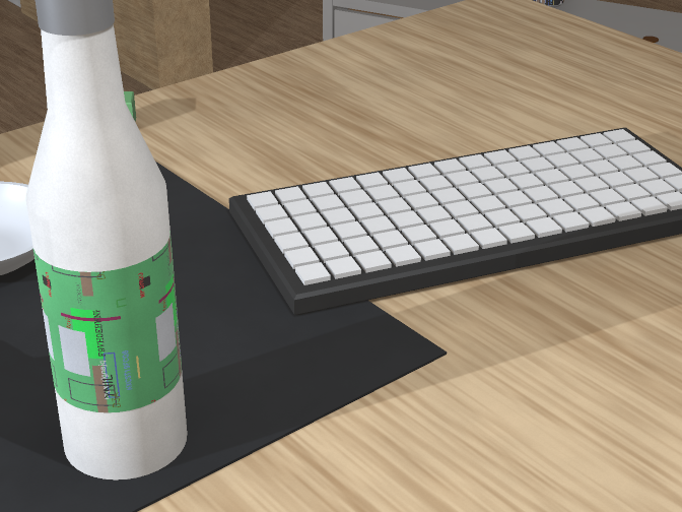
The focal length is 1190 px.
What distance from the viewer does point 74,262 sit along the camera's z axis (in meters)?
0.502

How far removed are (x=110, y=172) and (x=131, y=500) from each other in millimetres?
159

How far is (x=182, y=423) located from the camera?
22.65 inches

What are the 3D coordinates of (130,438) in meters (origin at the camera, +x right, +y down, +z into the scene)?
(-0.097, 0.084, 0.551)

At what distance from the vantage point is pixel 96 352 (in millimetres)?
524

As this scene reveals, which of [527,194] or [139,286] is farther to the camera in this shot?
[527,194]

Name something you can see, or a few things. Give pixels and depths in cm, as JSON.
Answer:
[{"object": "keyboard", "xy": [470, 216], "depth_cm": 74.6}, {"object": "bottle", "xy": [104, 256], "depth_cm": 50.0}]

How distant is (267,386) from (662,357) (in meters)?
0.215

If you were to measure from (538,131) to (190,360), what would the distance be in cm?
37.3

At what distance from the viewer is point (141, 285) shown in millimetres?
515

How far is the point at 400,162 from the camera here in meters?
0.854

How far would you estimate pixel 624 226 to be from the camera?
742mm

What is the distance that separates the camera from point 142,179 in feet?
1.642

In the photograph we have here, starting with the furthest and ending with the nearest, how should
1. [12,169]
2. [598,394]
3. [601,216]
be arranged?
[12,169] > [601,216] > [598,394]

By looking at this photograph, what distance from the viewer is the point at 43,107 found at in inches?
107.24

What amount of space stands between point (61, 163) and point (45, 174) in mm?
11

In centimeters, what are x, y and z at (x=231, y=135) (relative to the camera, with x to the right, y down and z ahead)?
(-8.1, -9.0, 89.1)
